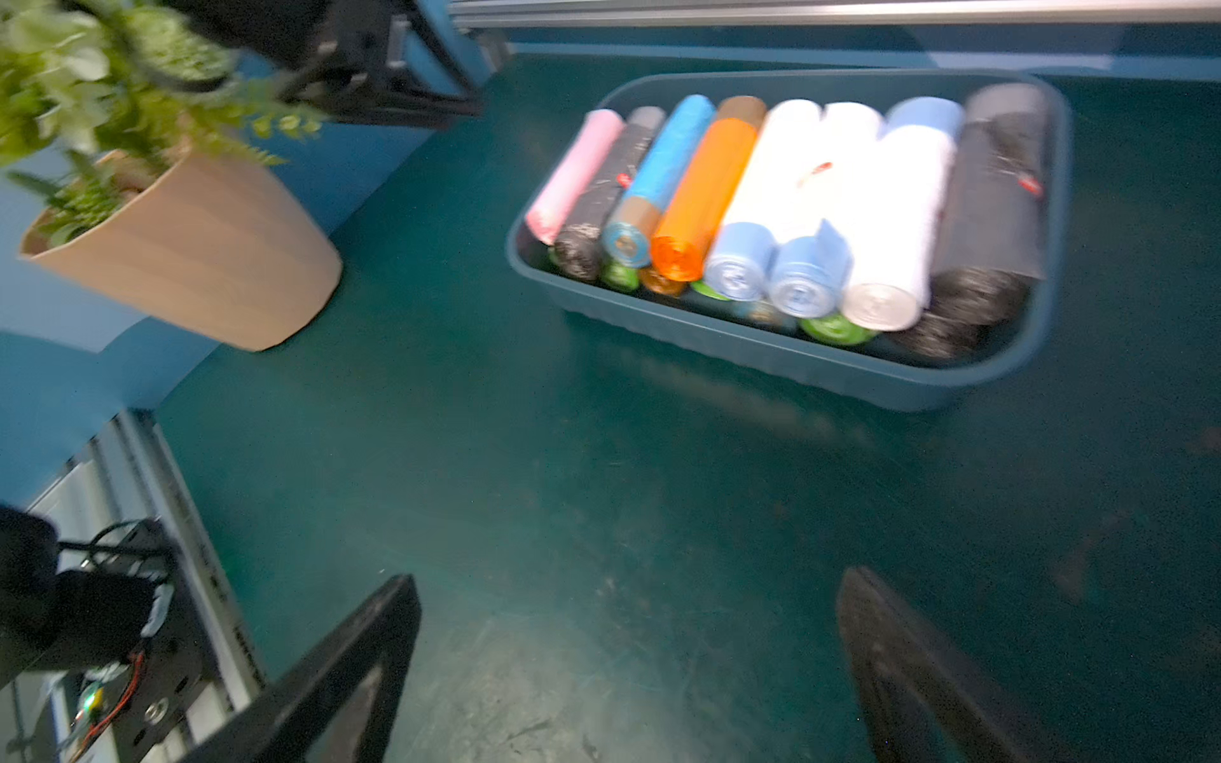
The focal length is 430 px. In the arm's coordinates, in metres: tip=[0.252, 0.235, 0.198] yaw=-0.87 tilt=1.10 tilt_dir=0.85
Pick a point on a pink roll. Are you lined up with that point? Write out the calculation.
Pink roll: pixel (574, 173)
Where the gripper would land, going straight down: (709, 659)
Offset right in the image ~ -0.067 m
Offset up in the image ~ 0.335 m
Image right, in the arm's axes = (cos(yaw), sin(yaw)) = (cos(-0.87), sin(-0.87)) = (0.645, -0.764)
Image up, in the arm's axes = (-sin(yaw), cos(yaw)) = (0.764, 0.645)
Move = offset right * image right + offset up * image up = -0.067 * (0.645, -0.764) + 0.335 * (0.764, 0.645) = (0.213, 0.267) m
New position = tip + move = (0.252, 0.235) + (0.213, 0.267) = (0.465, 0.502) m
Length of the move = sqrt(0.213**2 + 0.267**2) = 0.342 m
Lined up (within 0.02 m)? 0.342 >= 0.02, so no
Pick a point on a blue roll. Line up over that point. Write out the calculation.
Blue roll: pixel (633, 220)
Where the gripper would land, going straight down: (709, 659)
Offset right in the image ~ -0.015 m
Offset up in the image ~ 0.255 m
Image right, in the arm's axes = (cos(yaw), sin(yaw)) = (cos(-0.87), sin(-0.87)) = (0.645, -0.764)
Image up, in the arm's axes = (-sin(yaw), cos(yaw)) = (0.764, 0.645)
Move = offset right * image right + offset up * image up = -0.015 * (0.645, -0.764) + 0.255 * (0.764, 0.645) = (0.185, 0.176) m
New position = tip + move = (0.252, 0.235) + (0.185, 0.176) = (0.437, 0.411) m
Length of the move = sqrt(0.185**2 + 0.176**2) = 0.255 m
Lined up to begin with (within 0.02 m)? 0.255 >= 0.02, so no
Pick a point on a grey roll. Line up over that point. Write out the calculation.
Grey roll: pixel (579, 247)
Where the gripper would land, going straight down: (709, 659)
Offset right in the image ~ -0.062 m
Offset up in the image ~ 0.255 m
Image right, in the arm's axes = (cos(yaw), sin(yaw)) = (cos(-0.87), sin(-0.87)) = (0.645, -0.764)
Image up, in the arm's axes = (-sin(yaw), cos(yaw)) = (0.764, 0.645)
Move = offset right * image right + offset up * image up = -0.062 * (0.645, -0.764) + 0.255 * (0.764, 0.645) = (0.155, 0.212) m
New position = tip + move = (0.252, 0.235) + (0.155, 0.212) = (0.407, 0.447) m
Length of the move = sqrt(0.155**2 + 0.212**2) = 0.263 m
Lined up to begin with (within 0.02 m)? 0.263 >= 0.02, so no
